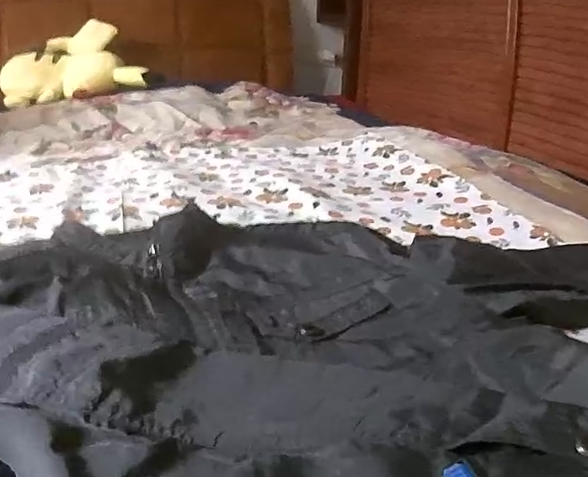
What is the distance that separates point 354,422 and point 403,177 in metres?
0.648

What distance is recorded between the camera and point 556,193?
2.396 feet

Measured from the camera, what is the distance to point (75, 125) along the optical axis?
1.308 m

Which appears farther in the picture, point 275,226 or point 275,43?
point 275,43

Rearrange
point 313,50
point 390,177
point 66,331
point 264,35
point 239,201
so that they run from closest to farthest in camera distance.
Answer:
point 66,331 → point 239,201 → point 390,177 → point 264,35 → point 313,50

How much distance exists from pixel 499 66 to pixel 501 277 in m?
0.868

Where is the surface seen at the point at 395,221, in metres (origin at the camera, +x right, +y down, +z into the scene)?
(0.133, -0.024, 0.672)

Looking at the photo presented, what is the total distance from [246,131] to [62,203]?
0.672 metres

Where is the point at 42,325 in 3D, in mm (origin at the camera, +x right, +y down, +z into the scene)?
(-175, 58, 328)

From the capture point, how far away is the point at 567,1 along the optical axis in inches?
35.20

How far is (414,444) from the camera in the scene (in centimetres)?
23.6

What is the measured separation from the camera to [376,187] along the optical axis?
822mm

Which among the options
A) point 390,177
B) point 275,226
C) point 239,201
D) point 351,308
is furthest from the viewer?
point 390,177

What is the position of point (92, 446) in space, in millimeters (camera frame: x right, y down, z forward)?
(-102, 104, 233)

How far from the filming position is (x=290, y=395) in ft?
0.940

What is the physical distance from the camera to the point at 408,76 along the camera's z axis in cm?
146.7

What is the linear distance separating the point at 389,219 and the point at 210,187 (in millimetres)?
282

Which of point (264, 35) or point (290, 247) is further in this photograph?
point (264, 35)

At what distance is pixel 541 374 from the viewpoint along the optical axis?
1.047 ft

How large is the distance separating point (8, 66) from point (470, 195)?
1402 mm

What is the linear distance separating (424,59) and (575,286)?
3.638 ft

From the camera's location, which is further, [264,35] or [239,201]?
[264,35]

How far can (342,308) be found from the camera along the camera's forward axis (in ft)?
1.367
